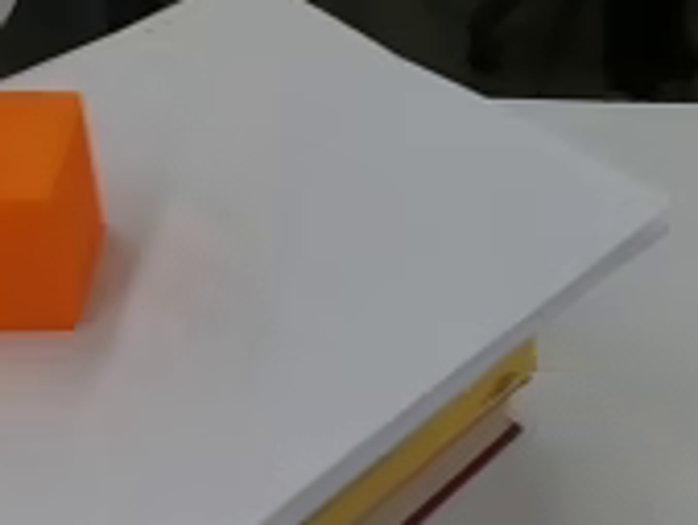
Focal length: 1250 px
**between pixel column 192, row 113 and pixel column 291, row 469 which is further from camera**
pixel column 192, row 113

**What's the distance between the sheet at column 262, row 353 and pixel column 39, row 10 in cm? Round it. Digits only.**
143

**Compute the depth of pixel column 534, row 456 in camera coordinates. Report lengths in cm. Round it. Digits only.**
54

